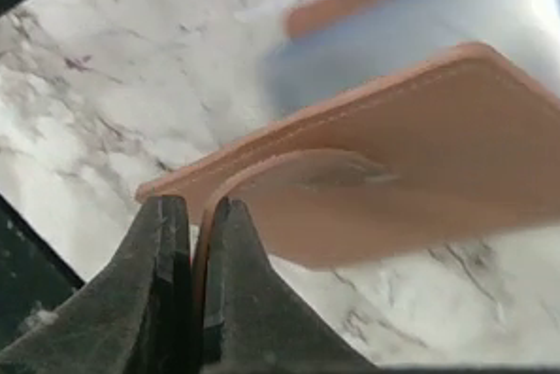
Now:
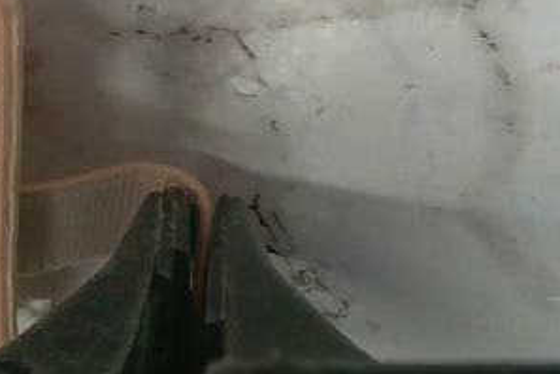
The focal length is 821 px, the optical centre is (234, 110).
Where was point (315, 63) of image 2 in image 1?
out of view
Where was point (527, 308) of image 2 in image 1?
out of view
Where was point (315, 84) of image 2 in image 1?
out of view
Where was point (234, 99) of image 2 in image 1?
out of view
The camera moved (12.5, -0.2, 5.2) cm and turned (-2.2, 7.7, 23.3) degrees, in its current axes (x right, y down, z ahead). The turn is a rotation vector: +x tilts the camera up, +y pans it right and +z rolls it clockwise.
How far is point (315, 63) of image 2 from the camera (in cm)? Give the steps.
Match in image 1: out of view, so can't triangulate
Estimated depth ~ 14.3 cm
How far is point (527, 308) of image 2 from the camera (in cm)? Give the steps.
Match in image 1: out of view, so can't triangulate
Estimated depth ~ 14.2 cm
